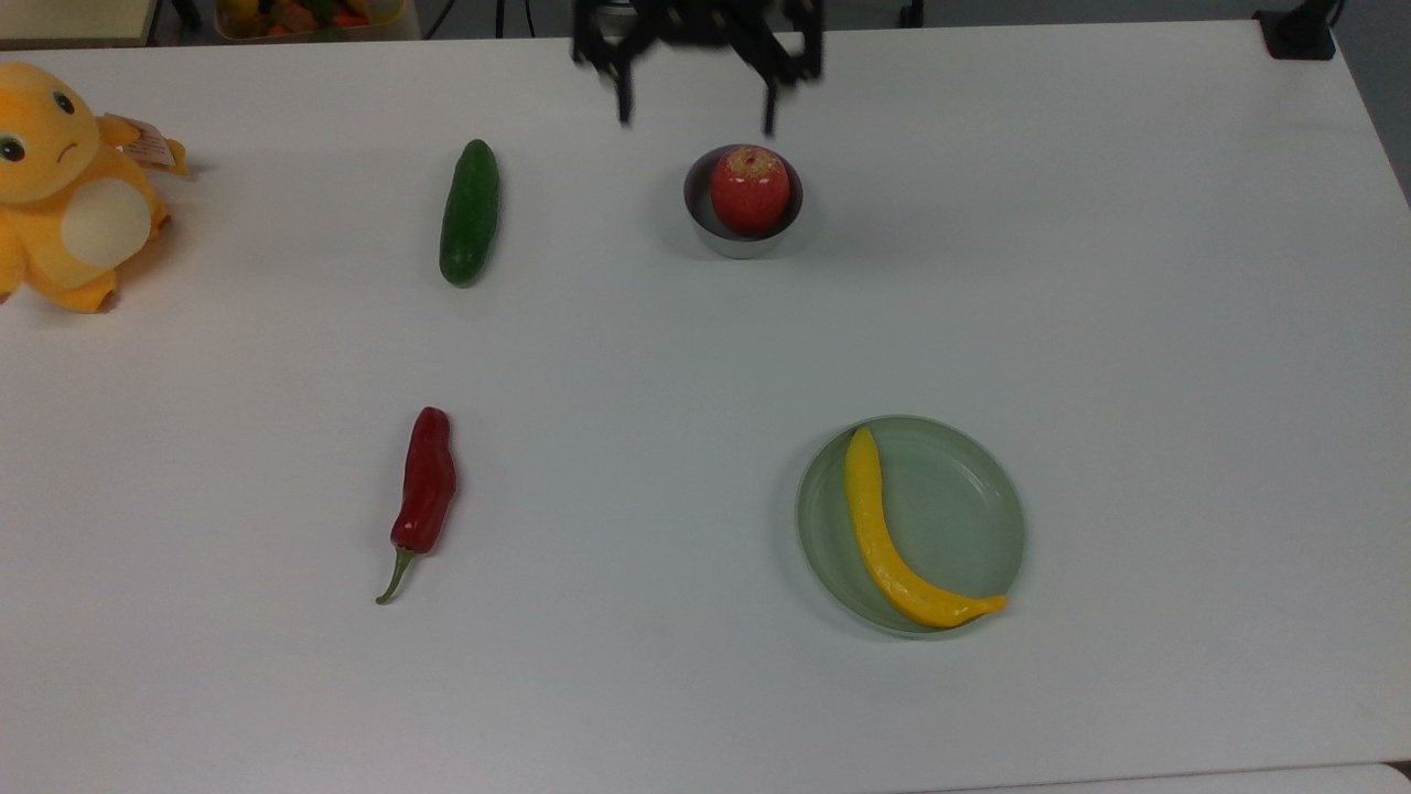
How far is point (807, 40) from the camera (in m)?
0.568
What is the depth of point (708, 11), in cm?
55.3
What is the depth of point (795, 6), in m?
0.552
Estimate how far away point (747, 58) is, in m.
0.577
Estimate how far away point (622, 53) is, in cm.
59.0
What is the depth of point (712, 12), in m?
0.553
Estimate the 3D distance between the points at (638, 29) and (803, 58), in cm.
9.8
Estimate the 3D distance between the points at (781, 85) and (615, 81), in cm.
10.2
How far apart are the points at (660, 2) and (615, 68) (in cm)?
5.5
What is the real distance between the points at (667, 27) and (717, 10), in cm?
3.1
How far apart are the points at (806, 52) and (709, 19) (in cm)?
6.1
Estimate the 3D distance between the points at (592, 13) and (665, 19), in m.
0.045
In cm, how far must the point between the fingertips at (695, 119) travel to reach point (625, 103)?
4.6
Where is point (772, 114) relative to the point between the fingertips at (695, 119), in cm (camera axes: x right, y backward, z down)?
4.9, 1.8, 0.2
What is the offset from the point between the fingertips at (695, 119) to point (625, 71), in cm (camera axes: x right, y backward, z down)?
-4.3, 3.0, -2.2
